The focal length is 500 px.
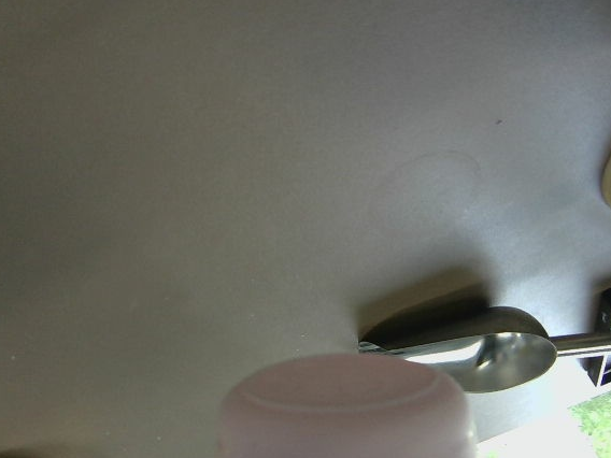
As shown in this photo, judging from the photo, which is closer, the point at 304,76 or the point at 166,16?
the point at 166,16

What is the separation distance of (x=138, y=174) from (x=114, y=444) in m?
0.275

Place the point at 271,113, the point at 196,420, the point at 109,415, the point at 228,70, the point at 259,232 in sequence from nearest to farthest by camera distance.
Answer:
1. the point at 228,70
2. the point at 271,113
3. the point at 259,232
4. the point at 109,415
5. the point at 196,420

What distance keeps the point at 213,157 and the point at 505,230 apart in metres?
0.225

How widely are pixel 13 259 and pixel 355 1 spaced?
20.7 centimetres

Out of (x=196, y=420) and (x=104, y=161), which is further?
(x=196, y=420)

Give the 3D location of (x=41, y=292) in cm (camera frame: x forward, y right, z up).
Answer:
(27.1, -14.4, -3.5)

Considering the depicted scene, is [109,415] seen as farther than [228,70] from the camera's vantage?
Yes

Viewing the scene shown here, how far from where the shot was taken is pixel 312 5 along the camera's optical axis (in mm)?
205

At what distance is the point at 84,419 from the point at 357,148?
11.25 inches

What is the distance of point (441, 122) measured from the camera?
27.0 centimetres

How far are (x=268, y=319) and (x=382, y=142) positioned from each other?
0.154m

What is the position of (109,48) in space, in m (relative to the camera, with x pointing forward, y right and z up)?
(0.193, -0.077, 0.071)

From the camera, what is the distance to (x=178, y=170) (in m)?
0.242

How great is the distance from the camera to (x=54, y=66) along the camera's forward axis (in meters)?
0.191

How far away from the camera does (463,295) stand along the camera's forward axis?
406 mm

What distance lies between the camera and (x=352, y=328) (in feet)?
1.285

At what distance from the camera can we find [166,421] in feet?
1.333

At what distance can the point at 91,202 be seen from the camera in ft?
0.787

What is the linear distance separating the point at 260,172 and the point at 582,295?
0.367m

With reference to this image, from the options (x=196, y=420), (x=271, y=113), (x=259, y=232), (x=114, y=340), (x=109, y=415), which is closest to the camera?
(x=271, y=113)

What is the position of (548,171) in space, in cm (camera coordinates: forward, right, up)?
(32.7, 15.9, 3.8)

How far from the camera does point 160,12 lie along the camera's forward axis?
18.9 centimetres
